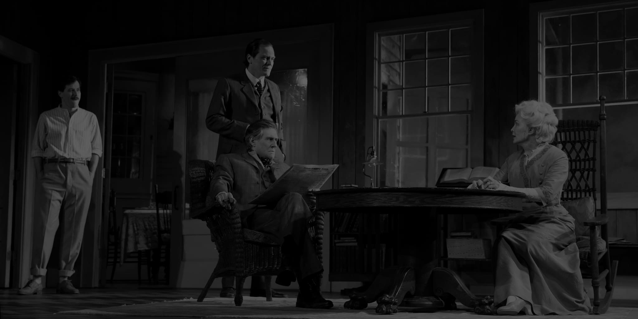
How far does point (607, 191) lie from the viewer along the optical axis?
352 inches

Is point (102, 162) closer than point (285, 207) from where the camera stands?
No

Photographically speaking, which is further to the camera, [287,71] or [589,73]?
[287,71]

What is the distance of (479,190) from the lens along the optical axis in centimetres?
341

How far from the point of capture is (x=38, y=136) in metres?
6.00

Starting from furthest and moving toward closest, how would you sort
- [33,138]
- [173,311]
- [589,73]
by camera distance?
1. [33,138]
2. [589,73]
3. [173,311]

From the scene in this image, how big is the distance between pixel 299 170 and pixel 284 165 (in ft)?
1.76

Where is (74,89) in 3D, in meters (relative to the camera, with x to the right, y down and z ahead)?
(-2.07, -0.59, 6.08)

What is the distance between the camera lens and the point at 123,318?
11.4 ft

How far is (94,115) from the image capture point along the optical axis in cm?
631

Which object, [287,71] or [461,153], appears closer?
[287,71]

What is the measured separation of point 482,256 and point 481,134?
3.30 feet

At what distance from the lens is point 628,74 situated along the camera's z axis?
8.49 m

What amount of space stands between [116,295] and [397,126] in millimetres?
4906

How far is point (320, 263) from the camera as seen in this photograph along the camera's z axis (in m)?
3.85

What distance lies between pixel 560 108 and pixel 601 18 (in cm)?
401

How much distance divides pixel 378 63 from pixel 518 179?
7.96ft

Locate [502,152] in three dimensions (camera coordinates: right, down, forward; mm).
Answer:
(1416, -52, 5539)

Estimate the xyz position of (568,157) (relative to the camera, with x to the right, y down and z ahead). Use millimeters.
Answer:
(1711, -14, 4930)

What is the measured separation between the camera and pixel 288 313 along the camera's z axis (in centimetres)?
350

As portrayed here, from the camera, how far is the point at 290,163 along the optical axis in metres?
6.53

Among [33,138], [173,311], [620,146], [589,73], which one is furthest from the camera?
[620,146]

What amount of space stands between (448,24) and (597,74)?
1.22 metres
